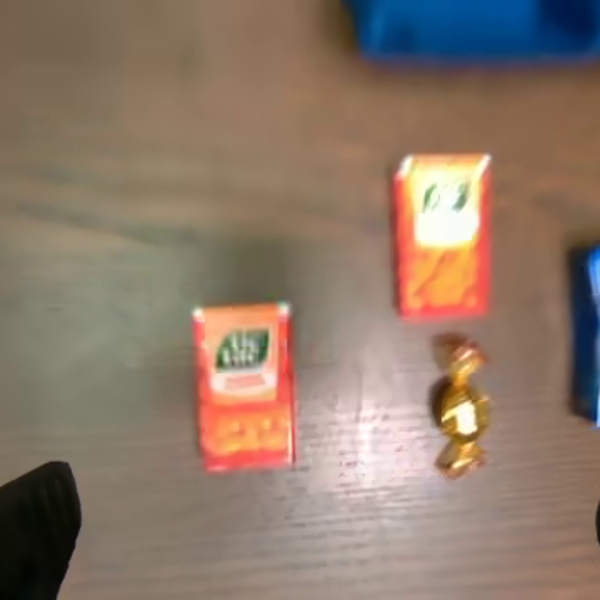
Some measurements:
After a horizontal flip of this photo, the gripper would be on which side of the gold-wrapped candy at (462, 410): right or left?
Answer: right
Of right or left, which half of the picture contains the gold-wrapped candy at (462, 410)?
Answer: right
